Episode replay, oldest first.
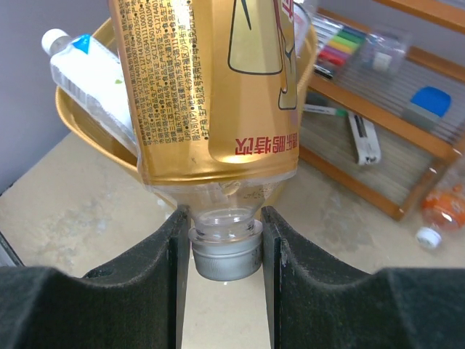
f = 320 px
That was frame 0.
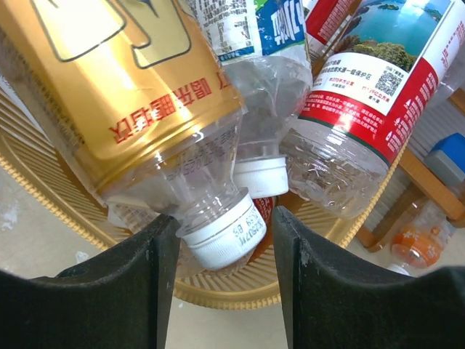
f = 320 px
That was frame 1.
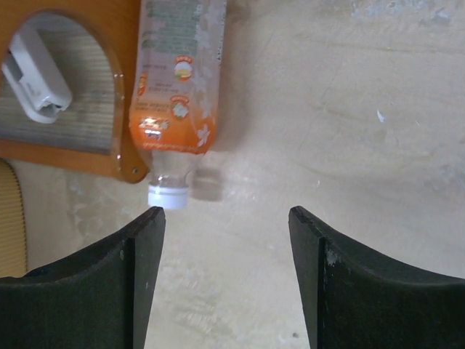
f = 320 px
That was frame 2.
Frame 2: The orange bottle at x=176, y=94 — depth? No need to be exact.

About 8 inches from the camera.

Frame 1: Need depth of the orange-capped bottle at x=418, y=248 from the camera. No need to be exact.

That's 18 inches.

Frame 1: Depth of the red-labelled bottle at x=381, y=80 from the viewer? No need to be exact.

6 inches or so.

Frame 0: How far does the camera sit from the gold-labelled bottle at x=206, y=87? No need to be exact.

The camera is 4 inches from the gold-labelled bottle at x=206, y=87.

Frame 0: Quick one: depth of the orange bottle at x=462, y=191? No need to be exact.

Roughly 18 inches.

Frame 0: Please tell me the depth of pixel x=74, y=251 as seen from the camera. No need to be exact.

23 inches, roughly.

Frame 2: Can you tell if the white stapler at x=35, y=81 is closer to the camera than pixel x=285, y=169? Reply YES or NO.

NO

